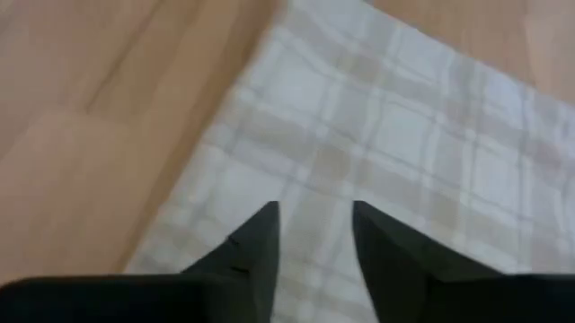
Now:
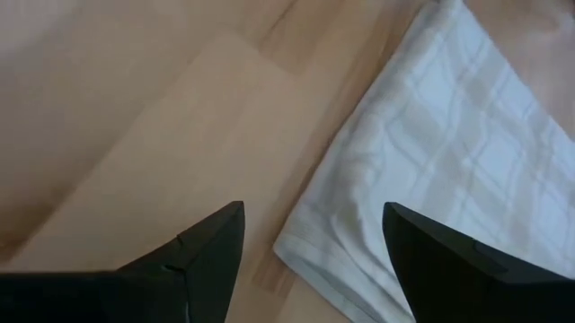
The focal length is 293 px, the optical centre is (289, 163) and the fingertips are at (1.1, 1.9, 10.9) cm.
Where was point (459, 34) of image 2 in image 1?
[315, 16]
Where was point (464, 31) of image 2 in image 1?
[323, 11]
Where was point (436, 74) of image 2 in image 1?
[298, 70]
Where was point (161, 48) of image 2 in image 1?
out of view
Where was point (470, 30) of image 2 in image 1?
[332, 6]
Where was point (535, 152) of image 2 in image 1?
[461, 107]
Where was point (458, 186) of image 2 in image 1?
[343, 181]
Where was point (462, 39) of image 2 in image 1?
[322, 19]
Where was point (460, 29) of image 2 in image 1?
[314, 11]
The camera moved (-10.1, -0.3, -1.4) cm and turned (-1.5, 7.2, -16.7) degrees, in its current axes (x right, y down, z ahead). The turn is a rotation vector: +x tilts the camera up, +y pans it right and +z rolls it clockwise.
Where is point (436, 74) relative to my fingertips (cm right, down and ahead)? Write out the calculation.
In image 1: (298, 70)
Lens distortion: small
Without the rotation = (298, 70) rotated by (1.5, -7.2, 16.7) degrees = (289, 63)
Disparity in x = 289 - 436 = -147 px
Pixels from centre = 289 - 289 = 0 px
Depth = (focal length * move right - pixels from centre * move ahead) / disparity = (293 * (-10.1) - 0 * (-1.4)) / (-147) = (-2959.3 - 0) / (-147) = -2959.3 / (-147) = 20.1 cm
Right of the camera = (x - centre x) * depth / focal length = (436 - 289) * 20.1 / 293 = 10.1 cm
Down from the camera = (y - centre y) * depth / focal length = (74 - 163) * 20.1 / 293 = -6.1 cm
From the fingertips = (right, down, depth) - fingertips = (10.1, -6.1, 20.1) - (1.1, 1.9, 10.9) = (9.0, -8.0, 9.2) cm
Between the fingers? no
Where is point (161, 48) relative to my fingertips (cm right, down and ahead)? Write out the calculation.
In image 1: out of view, so can't triangulate
Depth ~ 12.7 cm
Right of the camera = (x - centre x) * depth / focal length = (161 - 289) * 12.7 / 293 = -5.5 cm
Down from the camera = (y - centre y) * depth / focal length = (48 - 163) * 12.7 / 293 = -5.0 cm
From the fingertips = (right, down, depth) - fingertips = (-5.5, -5.0, 12.7) - (1.1, 1.9, 10.9) = (-6.6, -6.9, 1.8) cm
Between the fingers? no
